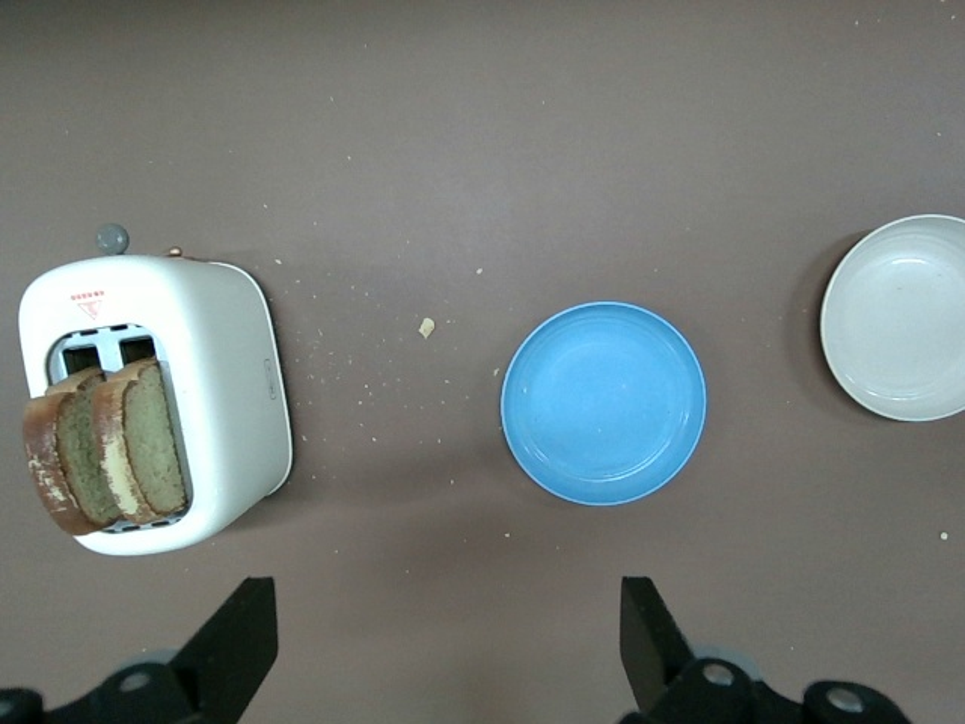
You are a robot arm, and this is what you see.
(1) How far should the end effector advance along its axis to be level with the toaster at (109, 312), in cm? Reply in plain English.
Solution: In the gripper's forward direction, the gap from the tips to the toaster at (109, 312) measures 25.5 cm.
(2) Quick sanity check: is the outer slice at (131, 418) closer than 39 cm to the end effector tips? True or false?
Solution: true
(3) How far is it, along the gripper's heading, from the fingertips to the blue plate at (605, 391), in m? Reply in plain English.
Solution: Along the gripper's pointing direction, the blue plate at (605, 391) lies ahead of the fingertips by 0.416 m.
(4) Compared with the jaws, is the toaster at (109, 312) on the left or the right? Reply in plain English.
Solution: For alignment with the toaster at (109, 312), the direction of travel is left.
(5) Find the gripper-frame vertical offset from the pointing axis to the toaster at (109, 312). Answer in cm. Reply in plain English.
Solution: The gripper's vertical error to the toaster at (109, 312), expressed in its own frame, is 8.0 cm up.
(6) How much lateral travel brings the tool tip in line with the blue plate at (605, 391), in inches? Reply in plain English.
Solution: The left/right gap between the gripper fingers and the blue plate at (605, 391) measures 5.0 in right.
